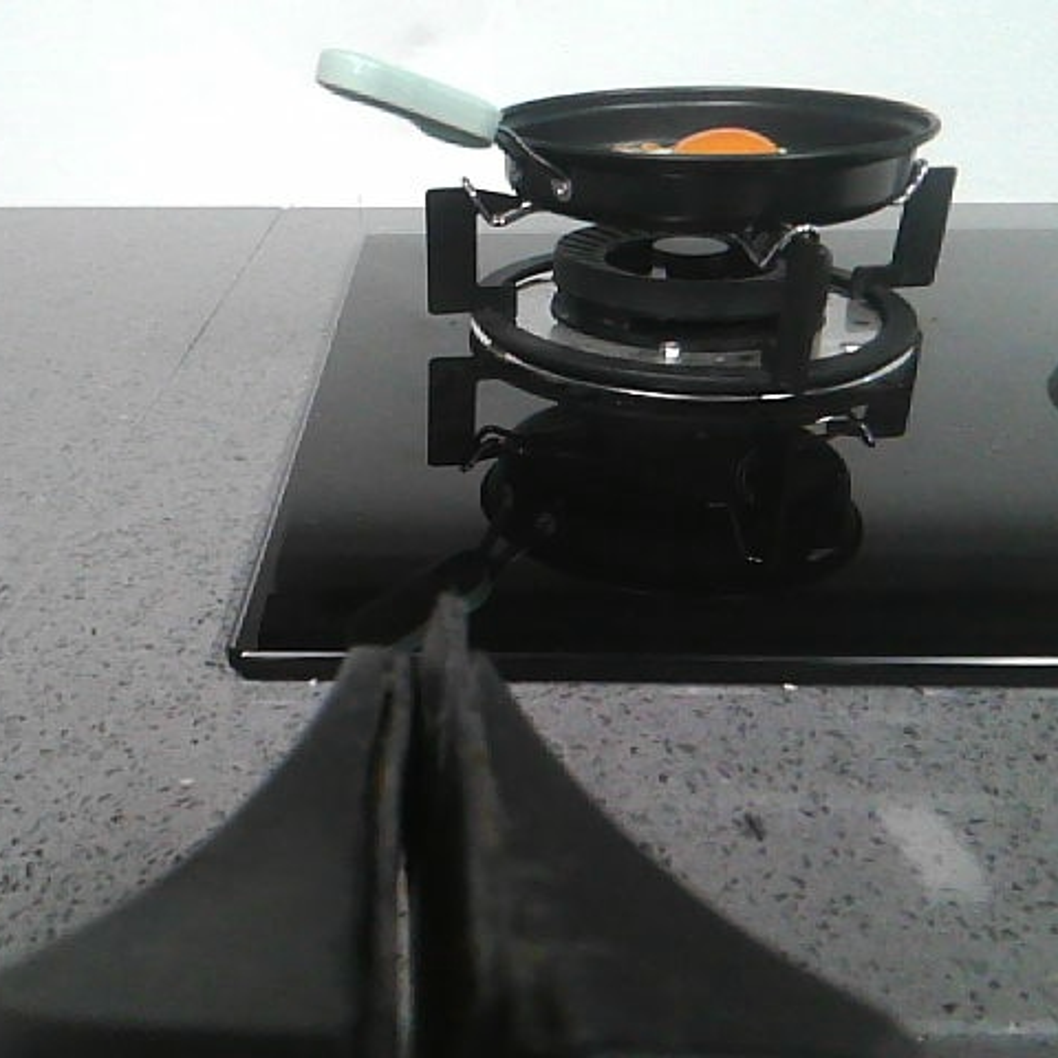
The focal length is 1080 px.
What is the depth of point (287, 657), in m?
0.250
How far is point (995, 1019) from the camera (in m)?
0.167
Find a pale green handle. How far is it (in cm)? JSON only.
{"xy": [408, 93], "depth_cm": 33.7}
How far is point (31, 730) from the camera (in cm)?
23.3
